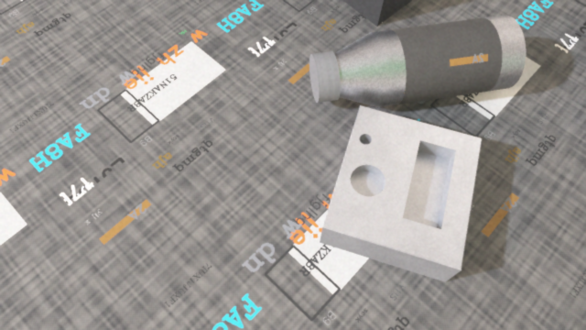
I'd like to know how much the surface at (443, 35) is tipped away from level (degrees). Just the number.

4

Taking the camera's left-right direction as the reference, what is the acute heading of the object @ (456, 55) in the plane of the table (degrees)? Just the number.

10

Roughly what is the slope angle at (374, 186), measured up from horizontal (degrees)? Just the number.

0

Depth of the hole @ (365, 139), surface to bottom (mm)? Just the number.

7

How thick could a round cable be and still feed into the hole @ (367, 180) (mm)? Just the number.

19

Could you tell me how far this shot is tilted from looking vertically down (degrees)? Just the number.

27

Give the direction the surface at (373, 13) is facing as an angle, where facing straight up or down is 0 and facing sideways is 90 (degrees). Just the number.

90

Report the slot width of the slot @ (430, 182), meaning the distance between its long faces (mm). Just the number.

21

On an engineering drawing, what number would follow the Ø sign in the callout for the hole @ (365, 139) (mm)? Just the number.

7

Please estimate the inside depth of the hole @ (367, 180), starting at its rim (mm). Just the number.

8

